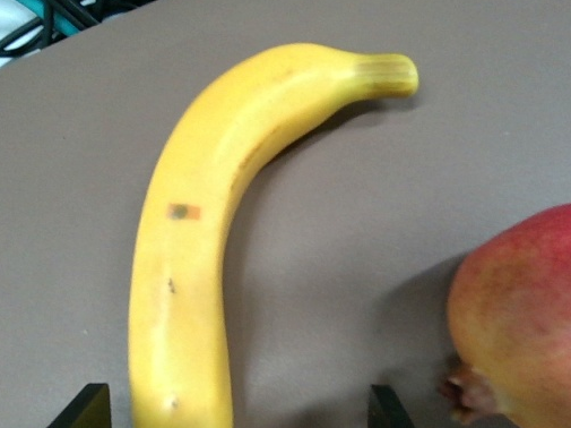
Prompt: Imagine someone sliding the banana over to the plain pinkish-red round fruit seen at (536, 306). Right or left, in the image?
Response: Right.

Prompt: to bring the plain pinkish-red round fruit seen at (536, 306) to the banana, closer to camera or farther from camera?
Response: Farther.

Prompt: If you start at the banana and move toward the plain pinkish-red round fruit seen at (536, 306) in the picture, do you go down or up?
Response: Down.

